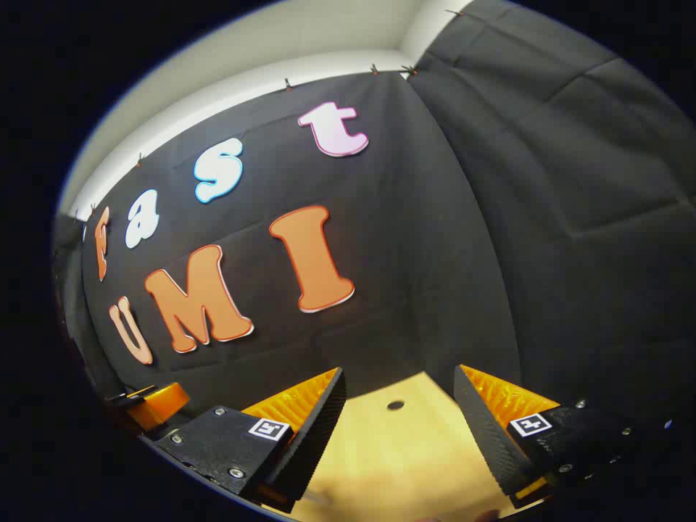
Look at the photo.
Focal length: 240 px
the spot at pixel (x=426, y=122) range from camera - 573mm.
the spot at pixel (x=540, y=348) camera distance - 382mm.
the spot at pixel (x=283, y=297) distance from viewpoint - 597mm.
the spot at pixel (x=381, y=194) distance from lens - 640mm.
